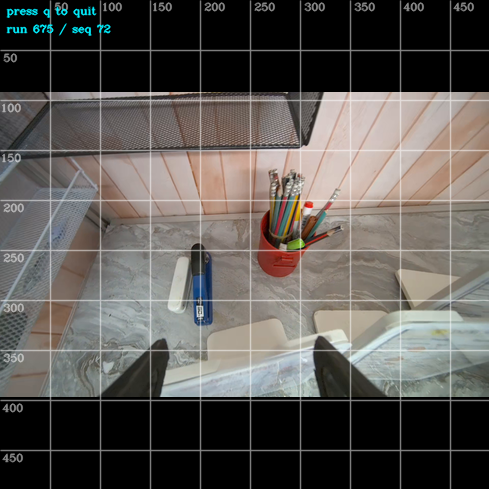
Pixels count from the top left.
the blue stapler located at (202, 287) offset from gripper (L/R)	7.1 cm left
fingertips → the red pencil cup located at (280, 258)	21.3 cm
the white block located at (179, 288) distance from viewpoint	33.2 cm
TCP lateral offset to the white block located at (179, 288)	11.7 cm left
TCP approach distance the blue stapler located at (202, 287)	19.6 cm
